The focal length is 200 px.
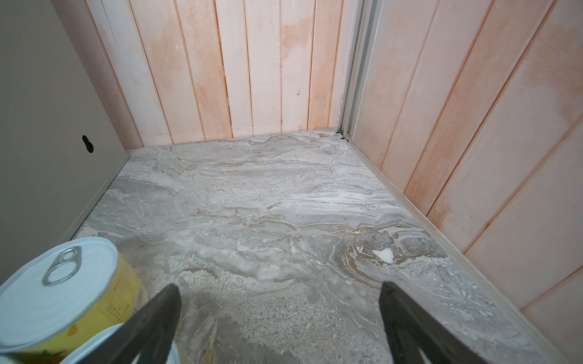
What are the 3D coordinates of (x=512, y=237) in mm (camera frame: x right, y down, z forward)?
(268, 63, 232)

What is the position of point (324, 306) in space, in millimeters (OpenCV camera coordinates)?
(44, 112, 190)

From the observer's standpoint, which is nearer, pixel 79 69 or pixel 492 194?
pixel 492 194

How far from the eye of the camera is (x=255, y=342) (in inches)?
6.67

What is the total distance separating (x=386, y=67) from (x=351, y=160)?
18.1cm

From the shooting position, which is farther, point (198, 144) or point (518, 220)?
point (198, 144)

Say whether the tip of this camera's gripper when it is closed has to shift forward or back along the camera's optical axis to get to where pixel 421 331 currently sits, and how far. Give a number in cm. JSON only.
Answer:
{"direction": "back", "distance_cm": 2.6}

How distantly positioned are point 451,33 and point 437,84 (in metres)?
0.058

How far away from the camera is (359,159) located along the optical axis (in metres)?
0.384

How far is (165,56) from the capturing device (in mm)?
389

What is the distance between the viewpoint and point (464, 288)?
201 mm

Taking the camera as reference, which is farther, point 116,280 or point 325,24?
point 325,24

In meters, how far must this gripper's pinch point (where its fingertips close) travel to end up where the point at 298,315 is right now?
0.114

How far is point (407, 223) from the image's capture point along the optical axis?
0.864 ft

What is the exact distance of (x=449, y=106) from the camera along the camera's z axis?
11.13 inches

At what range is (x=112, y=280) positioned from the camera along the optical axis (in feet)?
0.497

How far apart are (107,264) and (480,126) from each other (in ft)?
1.355

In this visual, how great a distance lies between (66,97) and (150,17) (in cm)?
19.6

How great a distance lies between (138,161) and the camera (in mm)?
386

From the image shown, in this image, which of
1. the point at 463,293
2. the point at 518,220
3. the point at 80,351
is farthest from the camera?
the point at 518,220

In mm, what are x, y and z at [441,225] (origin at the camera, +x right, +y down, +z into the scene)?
(256, 69, 315)

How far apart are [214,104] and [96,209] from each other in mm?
278

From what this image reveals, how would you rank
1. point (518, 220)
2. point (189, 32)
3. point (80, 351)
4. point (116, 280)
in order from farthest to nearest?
1. point (189, 32)
2. point (518, 220)
3. point (116, 280)
4. point (80, 351)

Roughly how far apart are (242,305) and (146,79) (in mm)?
429

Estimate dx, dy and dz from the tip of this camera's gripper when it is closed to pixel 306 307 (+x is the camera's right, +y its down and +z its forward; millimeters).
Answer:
(28, 62, 95)

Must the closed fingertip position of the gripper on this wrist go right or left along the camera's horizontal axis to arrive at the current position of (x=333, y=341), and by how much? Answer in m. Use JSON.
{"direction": "right", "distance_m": 0.048}

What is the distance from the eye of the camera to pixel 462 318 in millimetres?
182
